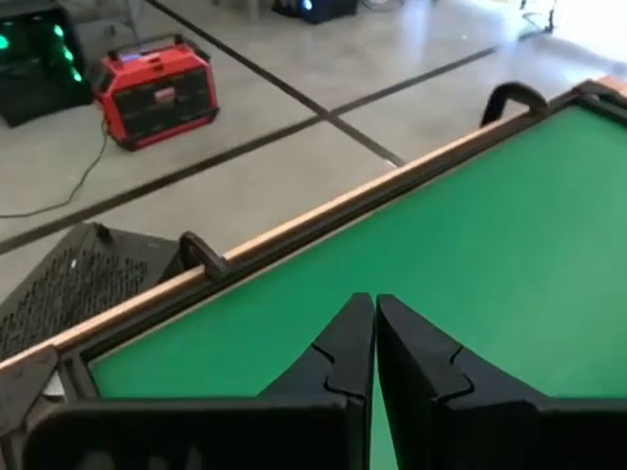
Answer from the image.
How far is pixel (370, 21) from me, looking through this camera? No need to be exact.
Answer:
363 cm
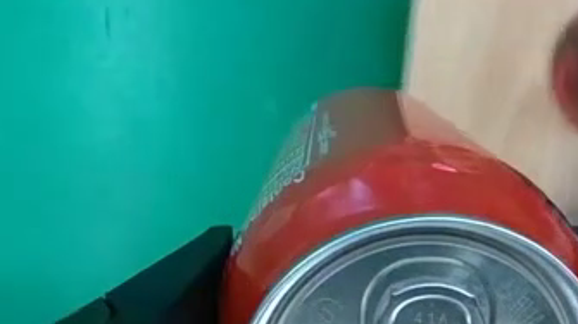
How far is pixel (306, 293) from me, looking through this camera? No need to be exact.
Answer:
7 cm
